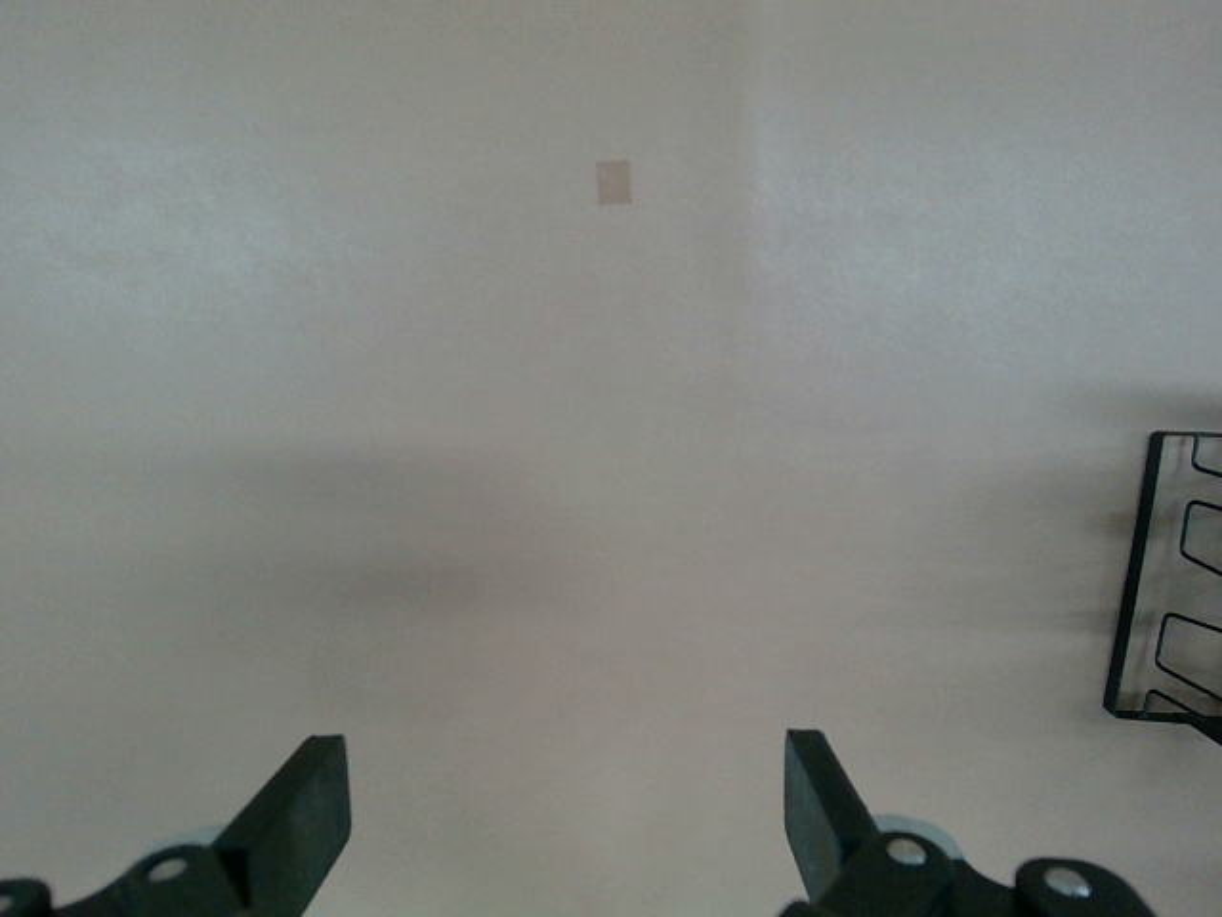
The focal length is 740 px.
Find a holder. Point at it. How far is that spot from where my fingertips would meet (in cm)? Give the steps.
Where the fingertips would meet: pixel (570, 746), depth ~ 16.4 cm
Holder: pixel (1161, 574), depth ~ 56.2 cm
Ahead = object depth - fingertip depth = 56.2 - 16.4 = 39.8 cm
Right of the fingertips ~ 42.8 cm
Down from the fingertips ~ 2.0 cm
Straight-line distance = sqrt(ahead**2 + right**2 + down**2) = sqrt(39.8**2 + 42.8**2 + 2.0**2) = 58.5 cm
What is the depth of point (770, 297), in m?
0.534
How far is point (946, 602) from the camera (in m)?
0.570
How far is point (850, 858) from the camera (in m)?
0.110
